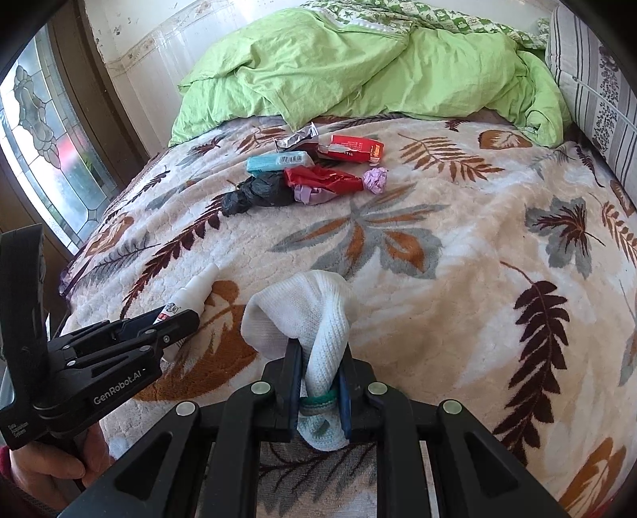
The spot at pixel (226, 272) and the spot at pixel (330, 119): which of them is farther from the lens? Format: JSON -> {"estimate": "spot at pixel (330, 119)"}
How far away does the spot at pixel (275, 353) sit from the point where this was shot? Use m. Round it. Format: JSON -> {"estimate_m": 0.13}
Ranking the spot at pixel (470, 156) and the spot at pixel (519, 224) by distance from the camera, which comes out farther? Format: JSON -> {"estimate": "spot at pixel (470, 156)"}
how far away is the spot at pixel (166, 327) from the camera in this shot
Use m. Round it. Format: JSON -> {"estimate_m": 0.14}
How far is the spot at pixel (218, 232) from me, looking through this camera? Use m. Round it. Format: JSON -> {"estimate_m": 0.27}
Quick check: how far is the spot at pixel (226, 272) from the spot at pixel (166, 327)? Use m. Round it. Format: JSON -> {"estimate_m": 0.09}
